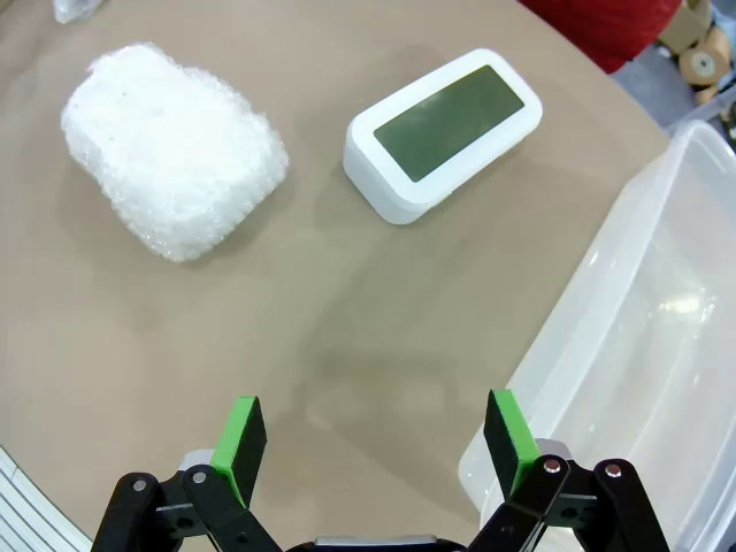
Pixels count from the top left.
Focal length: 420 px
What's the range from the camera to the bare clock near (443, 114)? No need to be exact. approx. 25 cm
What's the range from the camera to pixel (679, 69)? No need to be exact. approx. 153 cm
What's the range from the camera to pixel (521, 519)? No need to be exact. approx. 8 cm
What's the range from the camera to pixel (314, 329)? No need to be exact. approx. 26 cm
